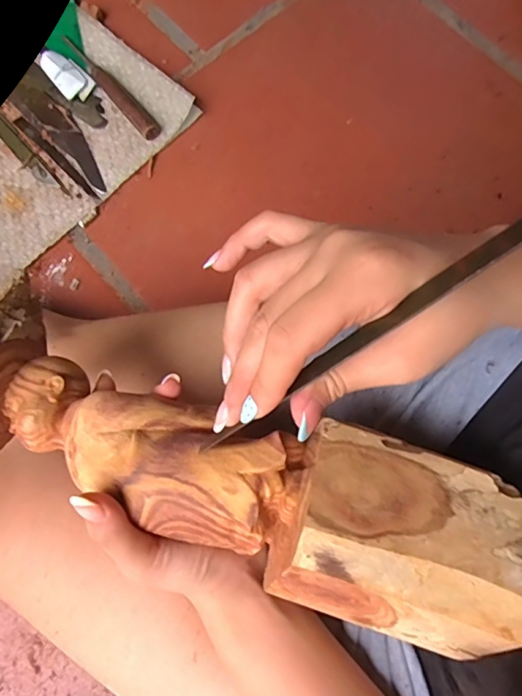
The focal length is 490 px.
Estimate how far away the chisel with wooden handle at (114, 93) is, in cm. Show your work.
Edge pixels: (64, 36), (157, 137)
True size ≈ 15.8 cm
Apparent size = √((157 − 64)² + (137 − 36)²) = 137 px
Distance from the camera = focal length × true size / apparent size = 490 × 15.8 / 137 = 56.5 cm
